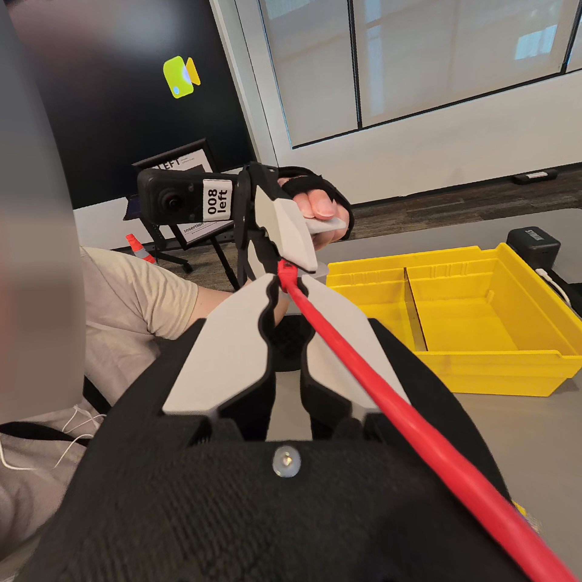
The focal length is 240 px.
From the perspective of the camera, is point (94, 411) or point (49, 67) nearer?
point (94, 411)

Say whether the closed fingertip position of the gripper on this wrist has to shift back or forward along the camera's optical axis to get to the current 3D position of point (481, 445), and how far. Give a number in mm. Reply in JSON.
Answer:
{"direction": "back", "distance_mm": 89}

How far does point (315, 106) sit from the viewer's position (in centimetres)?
236.5

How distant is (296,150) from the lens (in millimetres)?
2584

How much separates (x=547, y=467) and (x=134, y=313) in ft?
1.807

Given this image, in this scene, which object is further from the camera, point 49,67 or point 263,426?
point 49,67

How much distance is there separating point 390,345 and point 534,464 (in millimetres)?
320

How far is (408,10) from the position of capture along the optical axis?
1.899m

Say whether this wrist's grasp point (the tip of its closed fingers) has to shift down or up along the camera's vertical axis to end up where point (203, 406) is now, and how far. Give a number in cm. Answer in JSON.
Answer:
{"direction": "down", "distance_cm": 3.7}

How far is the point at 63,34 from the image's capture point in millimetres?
1158

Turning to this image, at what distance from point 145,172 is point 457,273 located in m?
0.467

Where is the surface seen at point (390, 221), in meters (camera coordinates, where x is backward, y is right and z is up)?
(-2.363, 0.967, 0.676)

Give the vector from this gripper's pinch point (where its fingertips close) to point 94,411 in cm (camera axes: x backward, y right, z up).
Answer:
(-21.3, -28.6, -18.4)

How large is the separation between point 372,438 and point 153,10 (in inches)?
66.42

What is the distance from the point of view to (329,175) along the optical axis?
104.95 inches

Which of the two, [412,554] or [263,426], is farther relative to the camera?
[263,426]

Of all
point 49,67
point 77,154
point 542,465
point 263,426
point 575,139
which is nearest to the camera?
point 542,465

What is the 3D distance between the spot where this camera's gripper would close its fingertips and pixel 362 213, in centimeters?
278.5

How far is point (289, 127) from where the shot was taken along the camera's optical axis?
8.219 feet

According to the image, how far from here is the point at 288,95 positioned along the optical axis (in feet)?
7.713

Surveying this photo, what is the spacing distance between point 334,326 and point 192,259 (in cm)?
300.1

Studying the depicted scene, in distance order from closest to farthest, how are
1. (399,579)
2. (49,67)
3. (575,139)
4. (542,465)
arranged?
(399,579) → (542,465) → (49,67) → (575,139)

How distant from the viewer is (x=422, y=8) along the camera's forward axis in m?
1.876

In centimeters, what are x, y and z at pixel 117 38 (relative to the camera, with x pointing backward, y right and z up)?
(-112.6, -80.0, 116.2)

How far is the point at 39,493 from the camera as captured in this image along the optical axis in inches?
11.28

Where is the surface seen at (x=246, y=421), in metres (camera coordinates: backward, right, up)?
(-0.072, -0.013, -0.038)
